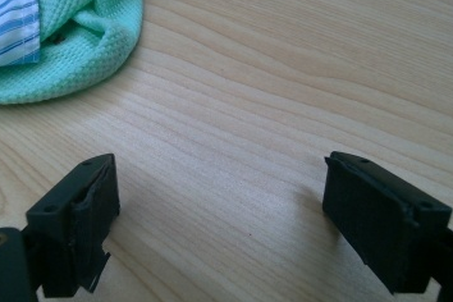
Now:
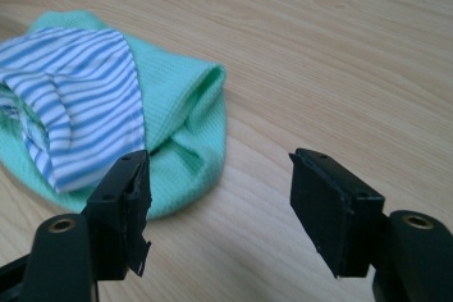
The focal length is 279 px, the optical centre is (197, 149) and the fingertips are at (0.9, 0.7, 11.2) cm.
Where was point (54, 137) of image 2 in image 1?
out of view
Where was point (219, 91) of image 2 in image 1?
out of view
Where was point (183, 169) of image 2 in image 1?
[88, 49]
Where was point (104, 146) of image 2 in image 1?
out of view
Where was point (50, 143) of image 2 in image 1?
out of view
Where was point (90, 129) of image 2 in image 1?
out of view
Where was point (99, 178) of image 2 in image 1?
out of view
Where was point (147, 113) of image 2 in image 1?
out of view
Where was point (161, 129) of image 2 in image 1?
[60, 6]
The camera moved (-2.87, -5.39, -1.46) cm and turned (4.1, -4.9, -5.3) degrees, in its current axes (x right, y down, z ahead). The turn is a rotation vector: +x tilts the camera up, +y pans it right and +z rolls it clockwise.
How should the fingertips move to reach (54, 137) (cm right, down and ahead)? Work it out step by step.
In image 1: out of view, so can't triangulate
Depth by eye ≈ 14.3 cm
Right of the camera = (x - centre x) * depth / focal length = (54 - 197) * 14.3 / 279 = -7.3 cm
Down from the camera = (y - centre y) * depth / focal length = (137 - 149) * 14.3 / 279 = -0.6 cm
From the fingertips = (right, down, depth) - fingertips = (-7.3, -0.6, 14.3) - (0.9, 0.7, 11.2) = (-8.2, -1.3, 3.1) cm
Between the fingers? no
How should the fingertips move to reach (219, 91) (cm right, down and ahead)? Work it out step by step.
In image 1: out of view, so can't triangulate
Depth by eye ≈ 18.0 cm
Right of the camera = (x - centre x) * depth / focal length = (219 - 197) * 18.0 / 279 = 1.4 cm
Down from the camera = (y - centre y) * depth / focal length = (91 - 149) * 18.0 / 279 = -3.7 cm
From the fingertips = (right, down, depth) - fingertips = (1.4, -3.7, 18.0) - (0.9, 0.7, 11.2) = (0.5, -4.4, 6.8) cm
Between the fingers? no
